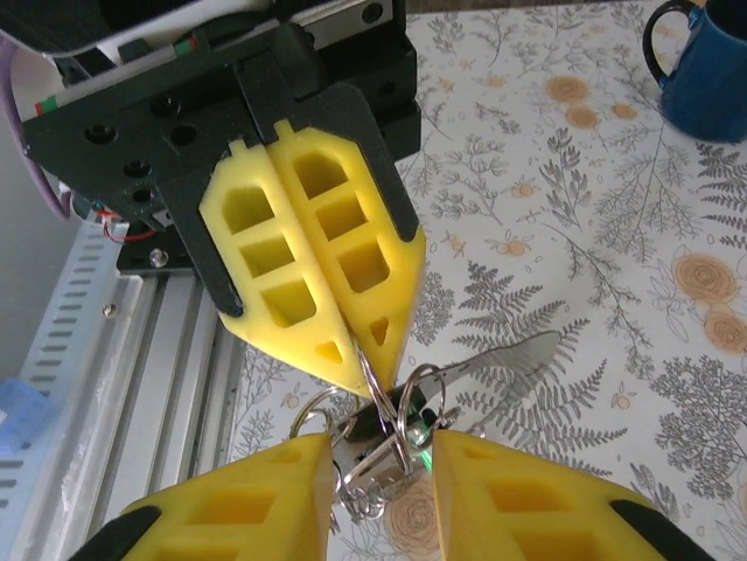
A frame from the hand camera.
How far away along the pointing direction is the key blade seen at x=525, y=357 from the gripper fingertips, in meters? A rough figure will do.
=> Approx. 0.18 meters.
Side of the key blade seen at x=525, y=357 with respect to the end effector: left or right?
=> I'd say right.
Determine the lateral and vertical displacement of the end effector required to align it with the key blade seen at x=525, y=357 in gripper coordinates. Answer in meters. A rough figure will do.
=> You'd move 0.10 meters to the right and 0.10 meters down.
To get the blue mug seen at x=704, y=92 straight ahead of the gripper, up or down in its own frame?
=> To aim directly at the blue mug seen at x=704, y=92, the end effector must shift, in its own frame, up.
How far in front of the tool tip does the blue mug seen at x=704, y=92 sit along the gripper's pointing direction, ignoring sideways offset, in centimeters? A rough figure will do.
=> The blue mug seen at x=704, y=92 is 31 centimeters ahead.
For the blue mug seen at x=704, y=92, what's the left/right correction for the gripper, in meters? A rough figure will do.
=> 0.26 meters to the right, approximately.
